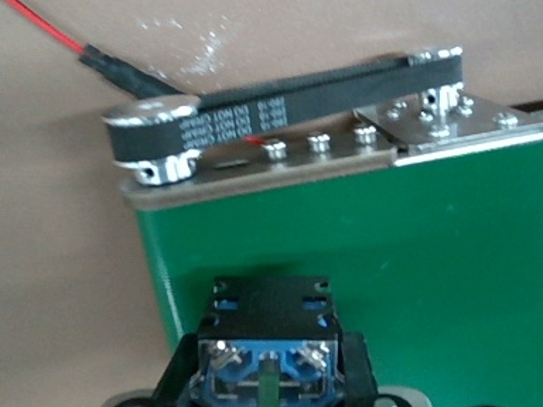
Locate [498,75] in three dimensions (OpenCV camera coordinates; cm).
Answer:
(10.1, -5.7, 23.3)

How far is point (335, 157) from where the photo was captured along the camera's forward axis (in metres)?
0.164

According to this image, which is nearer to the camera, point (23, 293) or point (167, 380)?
point (167, 380)

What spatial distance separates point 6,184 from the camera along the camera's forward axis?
0.218 meters

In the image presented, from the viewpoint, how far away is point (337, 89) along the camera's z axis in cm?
17.3

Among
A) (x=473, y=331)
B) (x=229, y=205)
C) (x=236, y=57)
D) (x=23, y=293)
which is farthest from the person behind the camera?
(x=23, y=293)

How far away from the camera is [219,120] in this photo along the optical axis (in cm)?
15.8

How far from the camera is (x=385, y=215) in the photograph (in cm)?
17.1

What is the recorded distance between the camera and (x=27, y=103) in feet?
0.684

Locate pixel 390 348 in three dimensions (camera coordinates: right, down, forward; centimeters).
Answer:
(4.1, 4.9, 19.0)

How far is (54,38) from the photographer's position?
20.1cm

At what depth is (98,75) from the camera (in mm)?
209

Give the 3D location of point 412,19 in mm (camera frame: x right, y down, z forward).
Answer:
(58, -76, 218)

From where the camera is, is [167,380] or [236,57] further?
[236,57]

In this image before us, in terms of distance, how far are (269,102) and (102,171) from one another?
90mm

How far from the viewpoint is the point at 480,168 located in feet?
0.559

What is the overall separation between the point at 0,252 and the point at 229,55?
0.121 meters

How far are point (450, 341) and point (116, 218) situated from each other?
0.454ft

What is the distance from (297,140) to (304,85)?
0.75 inches

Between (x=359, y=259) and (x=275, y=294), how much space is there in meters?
0.036

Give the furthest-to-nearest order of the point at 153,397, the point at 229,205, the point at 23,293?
the point at 23,293
the point at 229,205
the point at 153,397

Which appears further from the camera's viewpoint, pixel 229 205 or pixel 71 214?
pixel 71 214
